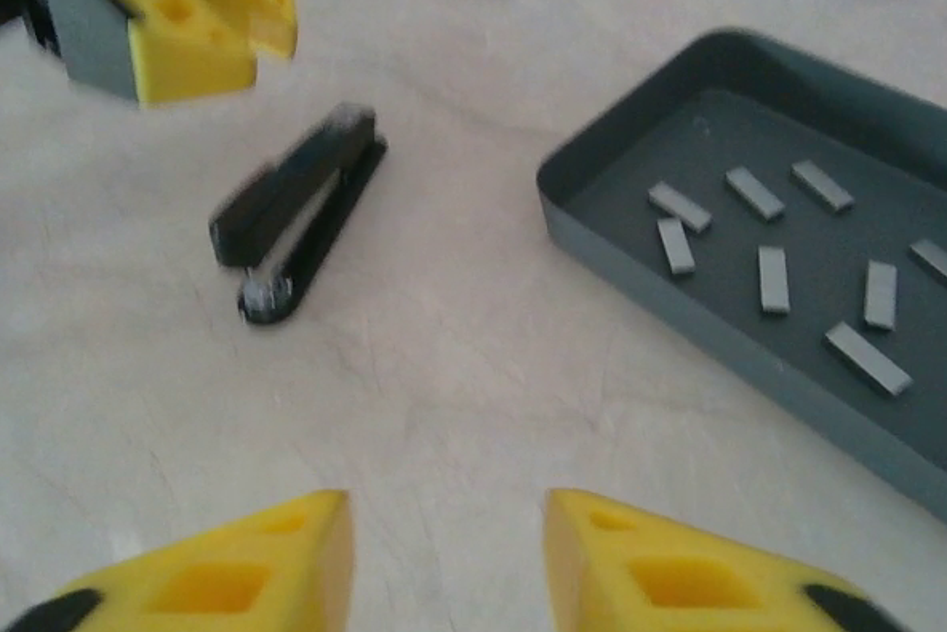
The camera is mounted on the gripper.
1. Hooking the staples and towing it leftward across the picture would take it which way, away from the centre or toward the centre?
Toward the centre
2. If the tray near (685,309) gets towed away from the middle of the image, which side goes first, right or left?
Right
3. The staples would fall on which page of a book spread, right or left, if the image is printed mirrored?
Left
